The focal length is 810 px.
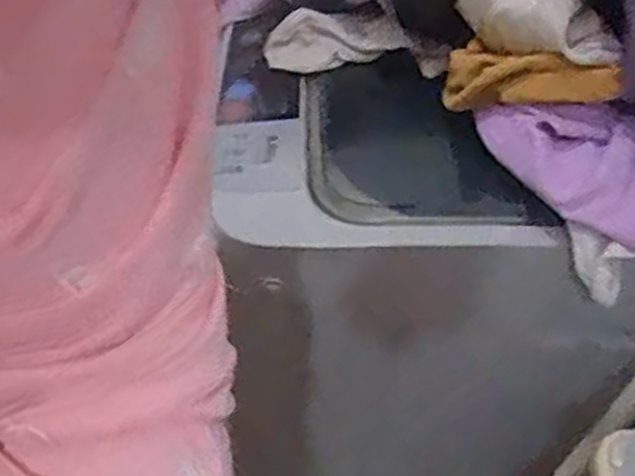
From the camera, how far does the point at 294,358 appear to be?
2.085 ft

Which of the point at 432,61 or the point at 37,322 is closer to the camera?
the point at 37,322

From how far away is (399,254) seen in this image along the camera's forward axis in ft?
1.765

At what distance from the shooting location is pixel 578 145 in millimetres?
555

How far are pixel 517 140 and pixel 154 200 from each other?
14.18 inches

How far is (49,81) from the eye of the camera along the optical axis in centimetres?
20.8

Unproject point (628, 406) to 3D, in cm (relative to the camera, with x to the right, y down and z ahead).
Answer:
(23.2, 12.6, 59.7)

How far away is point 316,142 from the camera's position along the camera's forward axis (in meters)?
0.619

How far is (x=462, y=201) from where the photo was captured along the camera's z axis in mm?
586

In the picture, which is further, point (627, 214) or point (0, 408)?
point (627, 214)

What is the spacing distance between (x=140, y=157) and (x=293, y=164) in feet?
1.155

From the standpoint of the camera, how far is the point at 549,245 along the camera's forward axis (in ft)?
1.783

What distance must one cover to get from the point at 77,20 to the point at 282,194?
0.374 meters

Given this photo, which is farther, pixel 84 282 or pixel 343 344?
pixel 343 344

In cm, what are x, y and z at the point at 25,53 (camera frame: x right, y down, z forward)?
(-7.2, -4.5, 19.9)

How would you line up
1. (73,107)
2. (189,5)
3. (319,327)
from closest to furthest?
(73,107)
(189,5)
(319,327)

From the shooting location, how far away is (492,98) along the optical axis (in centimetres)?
57.3

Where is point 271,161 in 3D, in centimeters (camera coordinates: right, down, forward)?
(-3.4, -5.7, 59.5)

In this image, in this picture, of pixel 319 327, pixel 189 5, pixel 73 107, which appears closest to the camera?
pixel 73 107

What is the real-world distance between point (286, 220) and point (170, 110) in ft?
1.021

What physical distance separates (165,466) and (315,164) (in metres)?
0.343

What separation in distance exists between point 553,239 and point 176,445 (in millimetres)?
330

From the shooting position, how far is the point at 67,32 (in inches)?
7.98
